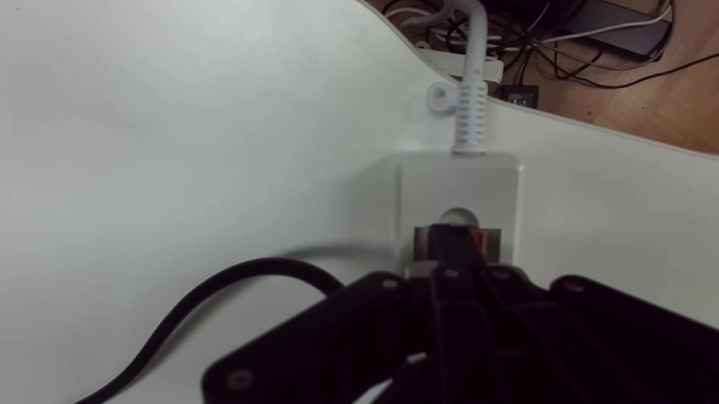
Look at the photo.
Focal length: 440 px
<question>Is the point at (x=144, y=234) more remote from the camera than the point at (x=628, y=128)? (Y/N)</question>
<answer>N.</answer>
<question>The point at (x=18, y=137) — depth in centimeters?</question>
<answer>Approximately 22.1 cm.</answer>
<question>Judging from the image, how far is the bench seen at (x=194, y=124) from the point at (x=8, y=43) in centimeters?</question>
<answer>Approximately 9.2 cm.</answer>
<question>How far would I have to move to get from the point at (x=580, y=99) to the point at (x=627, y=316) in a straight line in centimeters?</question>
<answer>Approximately 91.2 cm.</answer>
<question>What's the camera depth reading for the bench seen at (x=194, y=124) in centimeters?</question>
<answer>Approximately 21.2 cm.</answer>
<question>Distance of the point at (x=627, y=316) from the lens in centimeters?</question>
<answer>Approximately 10.6 cm.</answer>
